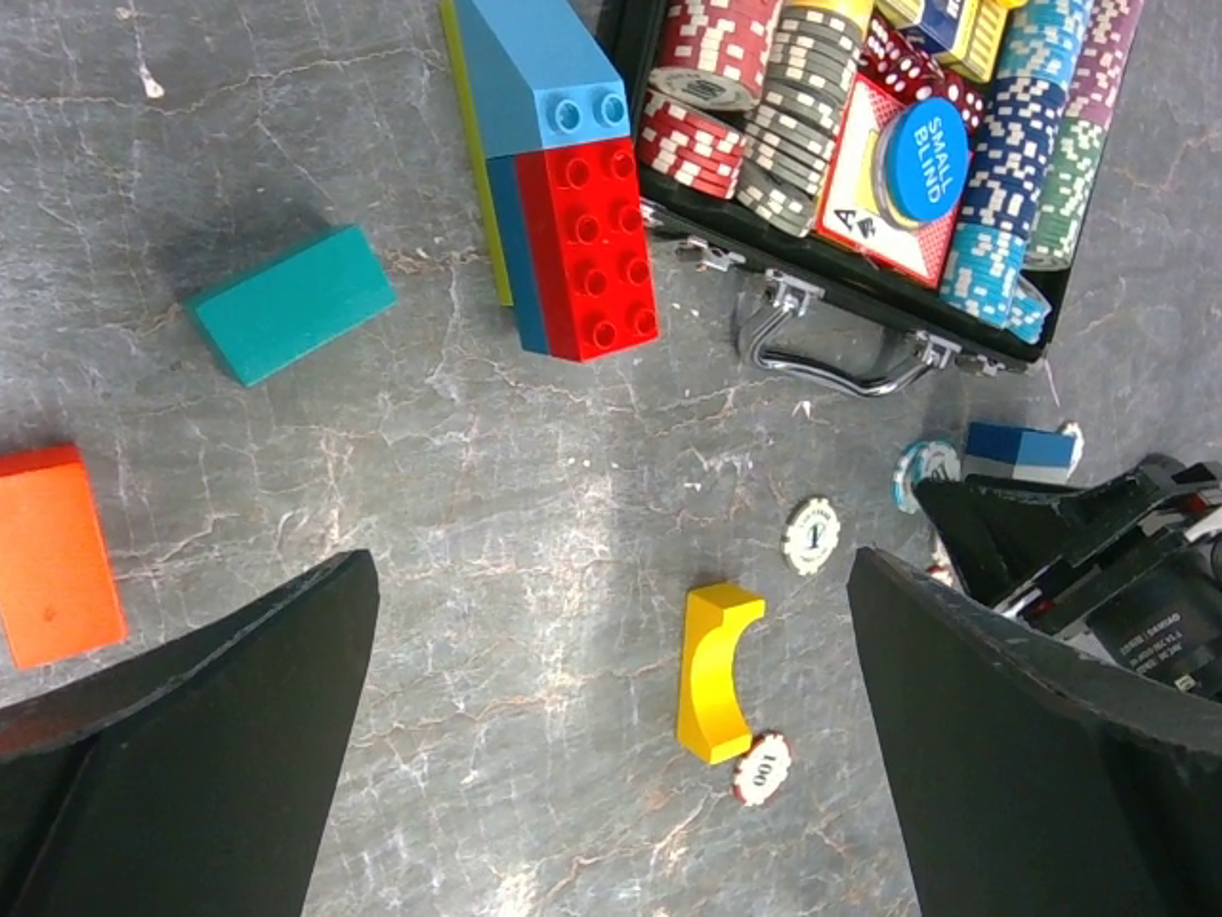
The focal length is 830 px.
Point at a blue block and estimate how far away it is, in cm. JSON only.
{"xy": [545, 81], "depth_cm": 23.4}
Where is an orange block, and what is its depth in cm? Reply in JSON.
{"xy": [27, 491], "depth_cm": 20.0}
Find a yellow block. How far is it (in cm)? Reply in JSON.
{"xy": [724, 610], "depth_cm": 35.8}
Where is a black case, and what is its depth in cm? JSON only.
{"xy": [814, 272], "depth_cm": 33.7}
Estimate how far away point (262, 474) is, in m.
0.26
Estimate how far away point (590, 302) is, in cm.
25.7
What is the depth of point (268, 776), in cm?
10.2
